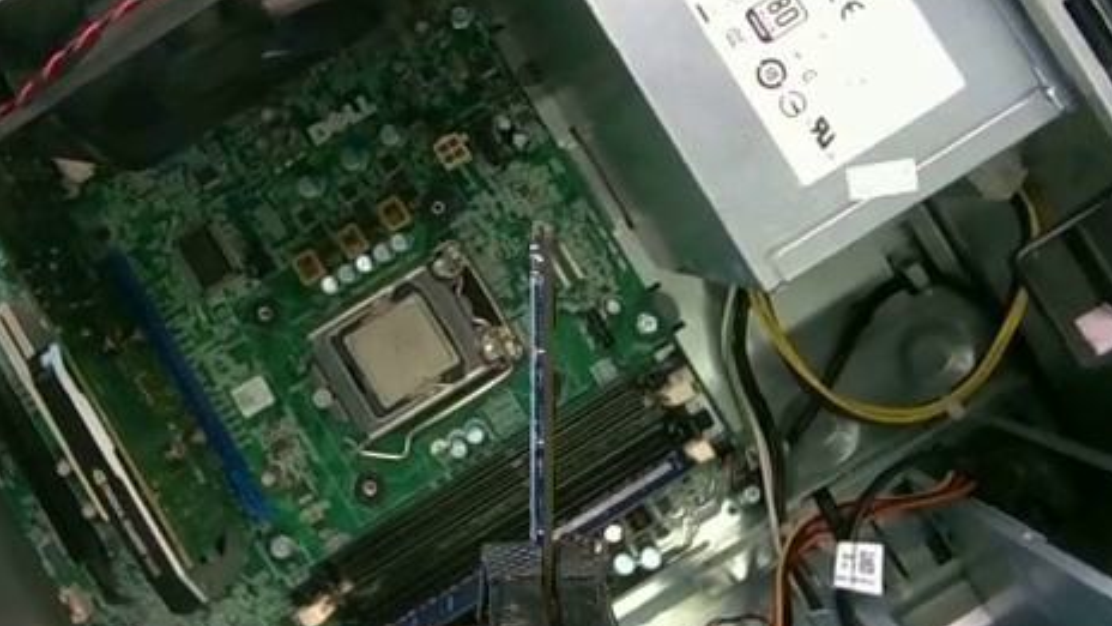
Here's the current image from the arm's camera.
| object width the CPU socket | 67 mm |
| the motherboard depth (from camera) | 350 mm |
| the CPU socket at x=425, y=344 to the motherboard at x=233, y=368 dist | 72 mm |
